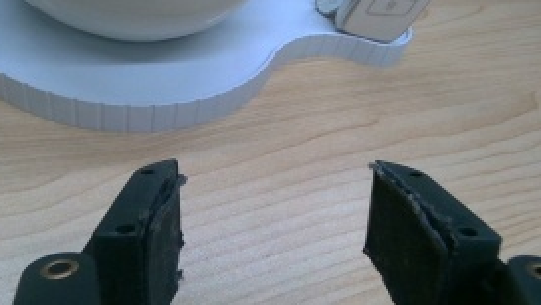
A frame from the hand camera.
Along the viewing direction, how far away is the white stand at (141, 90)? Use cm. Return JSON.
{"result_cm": 18.2}
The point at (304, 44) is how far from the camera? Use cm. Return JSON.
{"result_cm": 24.8}
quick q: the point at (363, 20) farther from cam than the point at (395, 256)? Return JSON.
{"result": true}
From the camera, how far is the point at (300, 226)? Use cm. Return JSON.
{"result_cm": 17.5}
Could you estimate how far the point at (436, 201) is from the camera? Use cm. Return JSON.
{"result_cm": 8.4}
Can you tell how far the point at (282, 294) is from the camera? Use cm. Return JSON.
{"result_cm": 15.4}
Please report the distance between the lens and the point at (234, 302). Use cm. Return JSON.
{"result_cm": 14.6}
